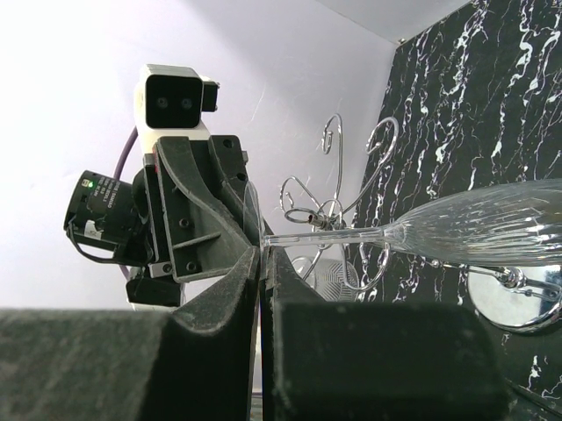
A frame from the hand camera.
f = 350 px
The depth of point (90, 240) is 0.290 m.
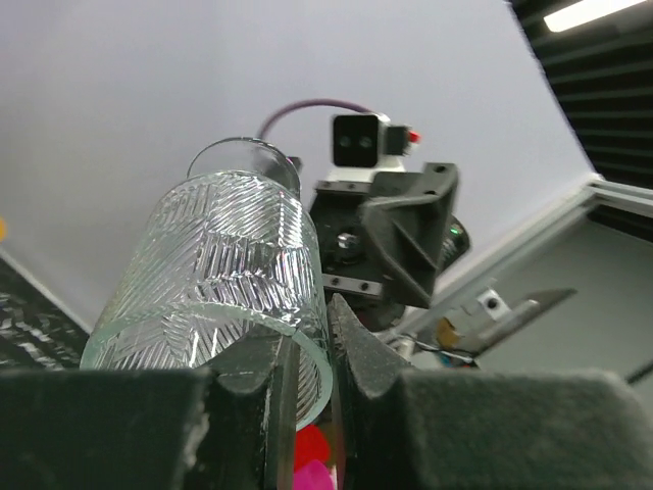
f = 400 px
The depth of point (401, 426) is 0.036 m.
